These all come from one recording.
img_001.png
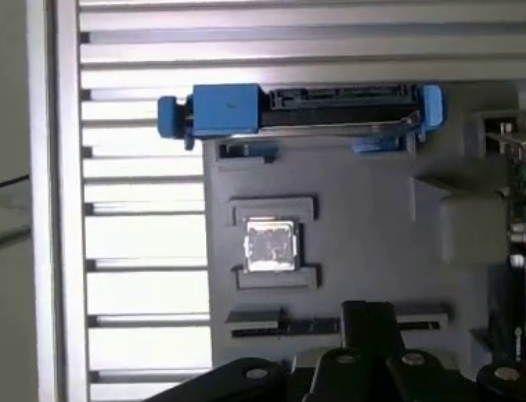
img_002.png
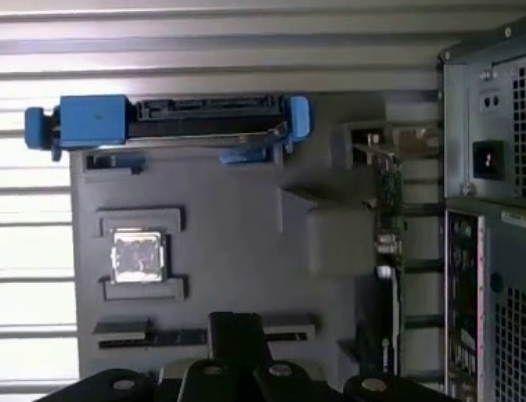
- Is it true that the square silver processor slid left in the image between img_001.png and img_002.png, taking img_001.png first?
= yes
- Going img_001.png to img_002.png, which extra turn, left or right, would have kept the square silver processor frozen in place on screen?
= left
